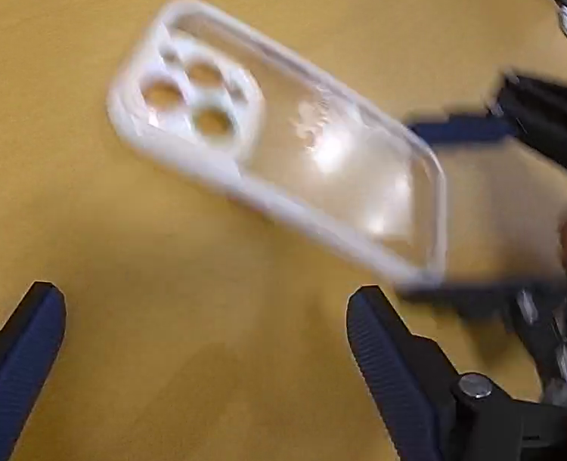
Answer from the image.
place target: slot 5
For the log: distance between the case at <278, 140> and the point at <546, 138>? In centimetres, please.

13.6

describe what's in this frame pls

A blurry clear phone case with a white rim sits over a yellow-brown wooden-looking surface, with dark gripper fingers at the bottom and another dark gripper-like part at the right.

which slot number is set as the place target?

The place target is slot 5.

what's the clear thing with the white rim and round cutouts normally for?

It's normally used to protect a phone from knocks and scratches.

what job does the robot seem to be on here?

It looks like a phone case is being handled with grippers over a table.

